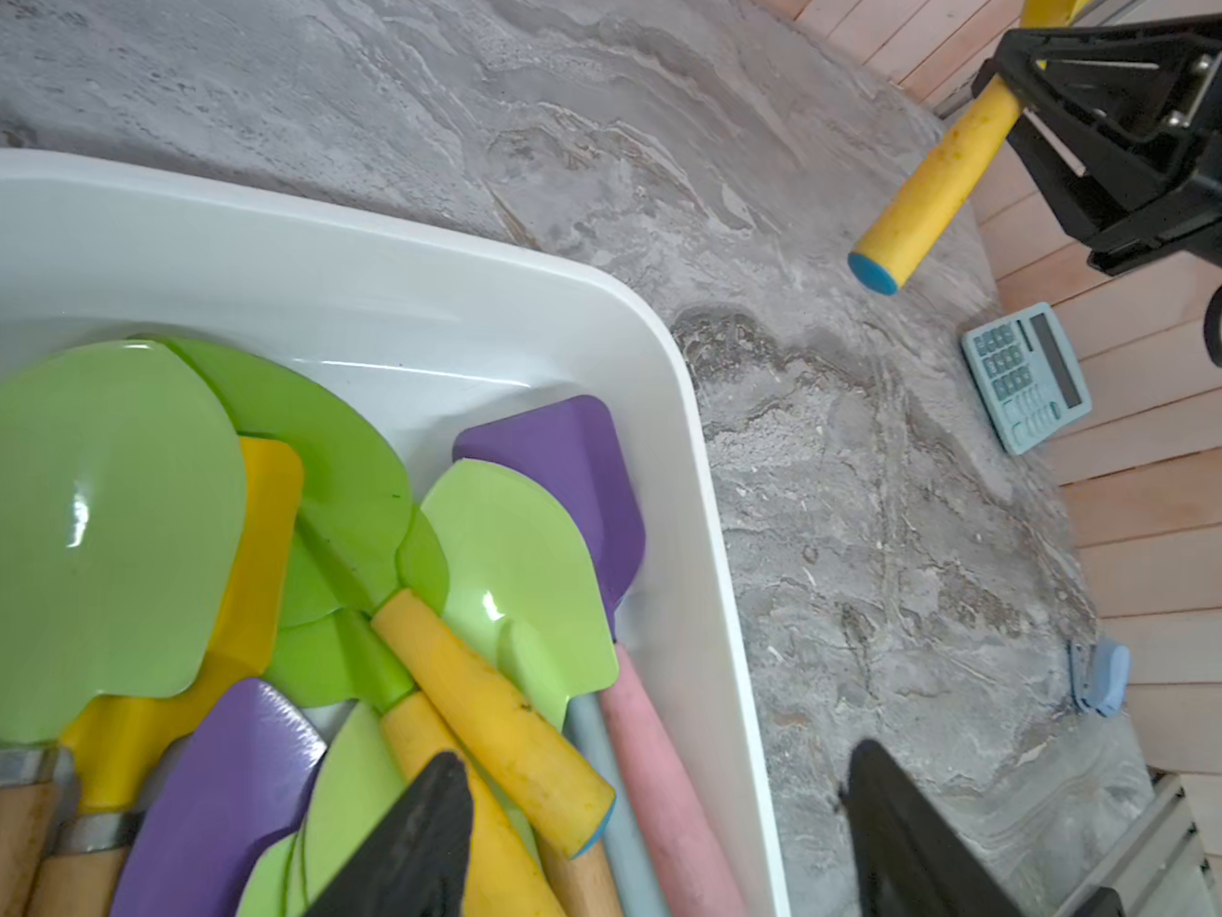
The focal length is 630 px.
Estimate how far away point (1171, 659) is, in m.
0.617
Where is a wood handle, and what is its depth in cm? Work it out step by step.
Position in the image: (75, 881)
Edge pixels: (31, 894), (107, 916)
Apparent size = √((107 − 31)² + (916 − 894)²) = 79 px
Actual size ≈ 1.9 cm
Depth = focal length × actual size ÷ apparent size = 630 × 1.9 ÷ 79 = 15.2 cm
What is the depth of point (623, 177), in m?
0.376
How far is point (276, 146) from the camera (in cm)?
25.7
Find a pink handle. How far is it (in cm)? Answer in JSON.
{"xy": [690, 861], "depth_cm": 21.5}
